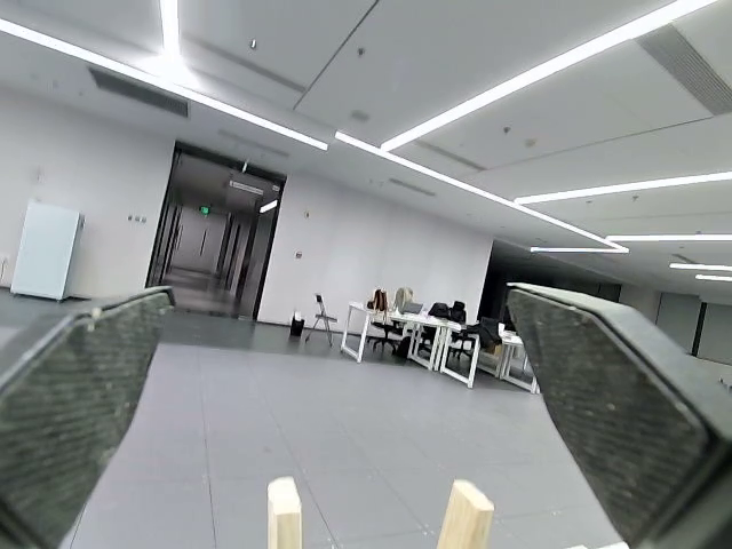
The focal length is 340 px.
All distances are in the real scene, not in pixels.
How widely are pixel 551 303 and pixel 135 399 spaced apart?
9.6 cm

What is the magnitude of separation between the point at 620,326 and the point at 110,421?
98mm

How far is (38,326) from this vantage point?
0.058 meters

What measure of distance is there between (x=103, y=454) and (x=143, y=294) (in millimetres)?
35

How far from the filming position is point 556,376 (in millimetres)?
75

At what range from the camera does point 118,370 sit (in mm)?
72

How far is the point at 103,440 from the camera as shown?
0.067 m

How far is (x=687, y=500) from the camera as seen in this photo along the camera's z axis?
48mm

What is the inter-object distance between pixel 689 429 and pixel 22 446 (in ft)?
0.313

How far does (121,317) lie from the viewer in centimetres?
7.3

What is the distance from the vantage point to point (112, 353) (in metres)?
0.071

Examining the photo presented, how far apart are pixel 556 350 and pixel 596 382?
0.038 feet

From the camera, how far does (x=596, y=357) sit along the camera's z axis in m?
0.063

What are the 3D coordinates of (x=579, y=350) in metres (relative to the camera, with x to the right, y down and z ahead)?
(0.043, 0.013, 0.067)

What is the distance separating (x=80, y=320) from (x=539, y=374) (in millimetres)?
95

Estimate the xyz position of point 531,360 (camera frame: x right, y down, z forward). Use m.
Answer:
(0.043, 0.019, 0.085)

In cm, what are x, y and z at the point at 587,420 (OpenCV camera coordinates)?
(4.4, 2.6, 6.6)

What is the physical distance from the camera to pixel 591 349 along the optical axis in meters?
0.064
